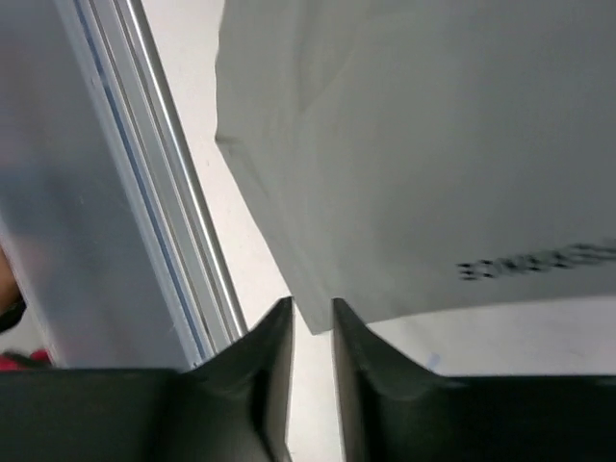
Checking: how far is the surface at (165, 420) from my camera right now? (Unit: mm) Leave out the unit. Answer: 38
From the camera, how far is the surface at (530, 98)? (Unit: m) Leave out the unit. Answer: 0.130
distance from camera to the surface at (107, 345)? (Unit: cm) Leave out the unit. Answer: 45.0
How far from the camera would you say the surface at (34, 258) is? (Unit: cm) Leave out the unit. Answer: 52.2
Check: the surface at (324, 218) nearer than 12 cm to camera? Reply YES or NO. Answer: NO
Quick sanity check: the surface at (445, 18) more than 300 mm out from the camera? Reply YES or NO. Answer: NO
